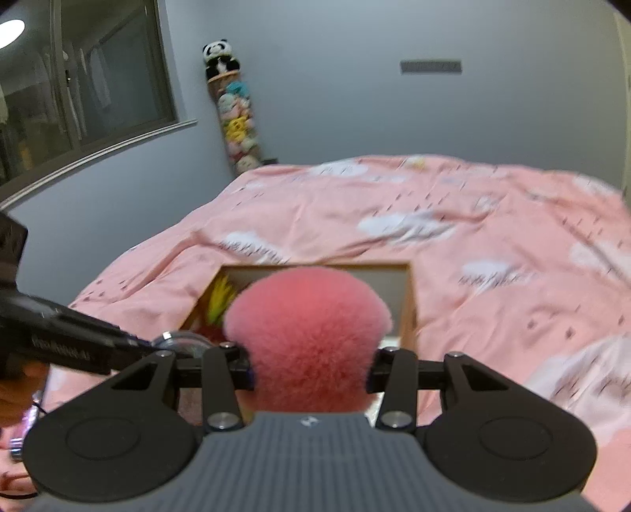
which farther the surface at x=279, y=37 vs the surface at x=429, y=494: the surface at x=279, y=37
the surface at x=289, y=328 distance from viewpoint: 10 centimetres
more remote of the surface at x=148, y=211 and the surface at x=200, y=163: the surface at x=200, y=163
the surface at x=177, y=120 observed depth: 182 centimetres
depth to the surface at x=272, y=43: 177 centimetres
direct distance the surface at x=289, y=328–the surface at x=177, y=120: 226 centimetres
